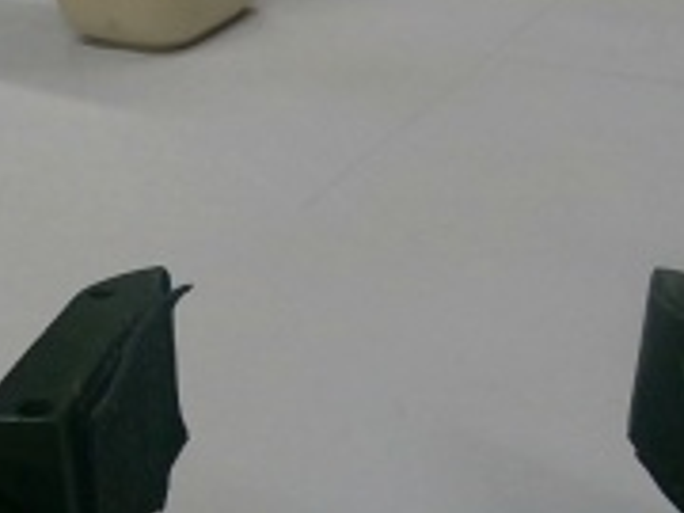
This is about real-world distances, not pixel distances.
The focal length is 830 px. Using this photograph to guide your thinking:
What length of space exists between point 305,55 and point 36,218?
15.0 centimetres

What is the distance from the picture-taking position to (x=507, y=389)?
0.19 metres

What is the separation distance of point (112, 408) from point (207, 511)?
3.76 inches

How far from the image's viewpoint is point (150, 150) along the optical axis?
0.998 ft

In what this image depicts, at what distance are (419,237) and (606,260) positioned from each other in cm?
5.2

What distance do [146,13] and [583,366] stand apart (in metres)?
0.27

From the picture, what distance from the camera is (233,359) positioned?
0.667 ft

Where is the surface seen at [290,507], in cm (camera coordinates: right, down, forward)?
(-1.0, 5.1, 16.3)

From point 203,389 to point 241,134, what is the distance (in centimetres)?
13.6

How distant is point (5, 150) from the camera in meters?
0.32

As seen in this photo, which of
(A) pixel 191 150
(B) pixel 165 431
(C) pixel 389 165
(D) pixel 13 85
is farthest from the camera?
(D) pixel 13 85

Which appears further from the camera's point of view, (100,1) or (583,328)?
(100,1)

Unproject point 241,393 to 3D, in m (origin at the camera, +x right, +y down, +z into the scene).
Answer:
(-0.024, 0.032, 0.193)

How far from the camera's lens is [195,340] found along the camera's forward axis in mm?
210

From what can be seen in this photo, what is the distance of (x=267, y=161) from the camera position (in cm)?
28.9

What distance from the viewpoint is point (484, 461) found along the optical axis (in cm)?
16.9

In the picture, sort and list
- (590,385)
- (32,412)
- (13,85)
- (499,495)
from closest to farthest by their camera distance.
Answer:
(32,412) → (499,495) → (590,385) → (13,85)

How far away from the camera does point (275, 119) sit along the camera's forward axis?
31.5cm

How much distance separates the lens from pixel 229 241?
9.76 inches

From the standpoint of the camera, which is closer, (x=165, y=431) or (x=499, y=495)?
(x=165, y=431)

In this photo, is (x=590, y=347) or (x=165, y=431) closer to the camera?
(x=165, y=431)

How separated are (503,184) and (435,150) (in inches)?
1.29

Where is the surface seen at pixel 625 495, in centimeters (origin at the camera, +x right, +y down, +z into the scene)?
(5.5, 4.7, 15.9)
